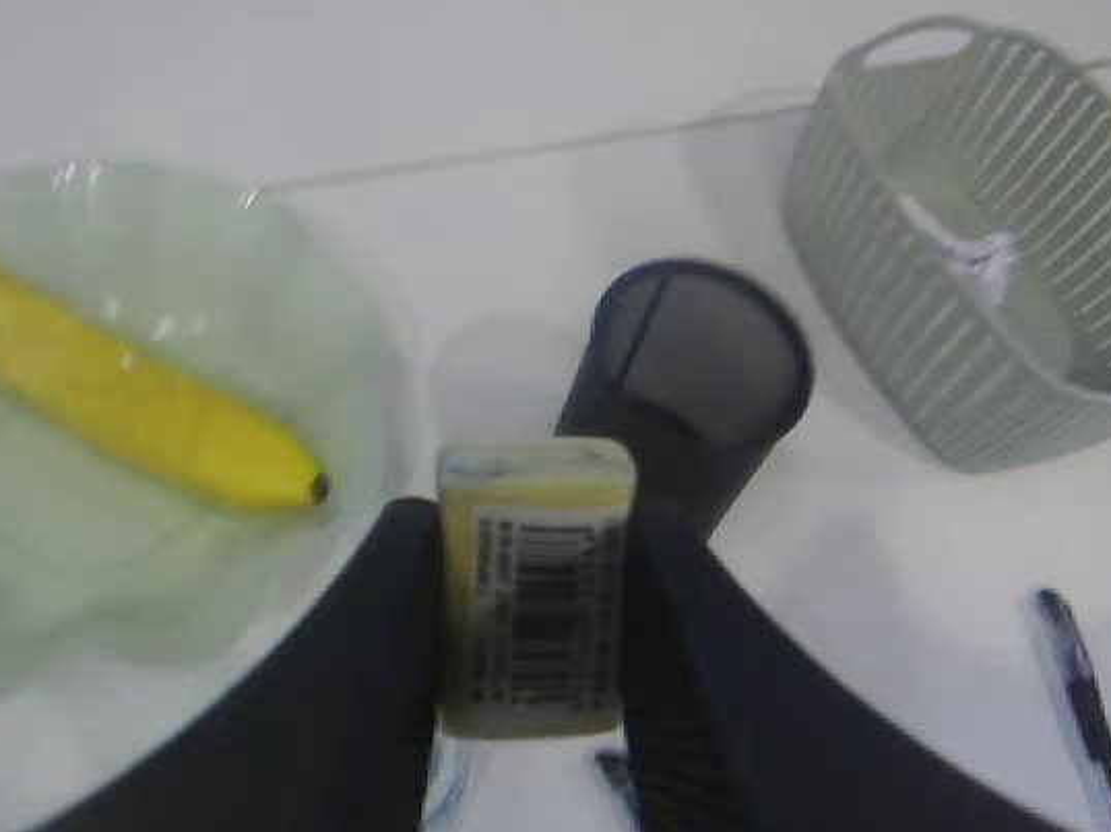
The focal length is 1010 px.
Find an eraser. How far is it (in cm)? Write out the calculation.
Location: (533, 585)
Endpoints: (535, 440), (538, 738)
Size in the image = √((538 − 535)² + (738 − 440)²) = 298 px
Real size ≈ 3.4 cm
Depth = focal length × real size / size in the image = 1010 × 3.4 / 298 = 11.5 cm
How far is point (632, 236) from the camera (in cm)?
52.8
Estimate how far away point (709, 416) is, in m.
0.387
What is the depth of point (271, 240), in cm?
43.6
